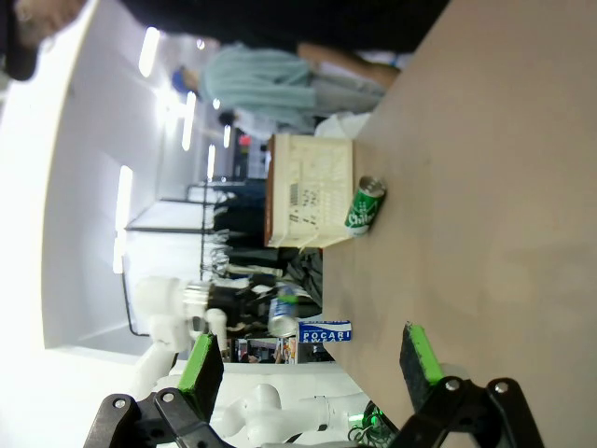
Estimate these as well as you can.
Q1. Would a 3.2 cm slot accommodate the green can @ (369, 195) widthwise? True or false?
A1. false

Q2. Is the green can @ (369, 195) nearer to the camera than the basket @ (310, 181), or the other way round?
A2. the green can

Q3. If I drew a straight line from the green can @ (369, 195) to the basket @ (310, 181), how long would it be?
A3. 23.3 cm

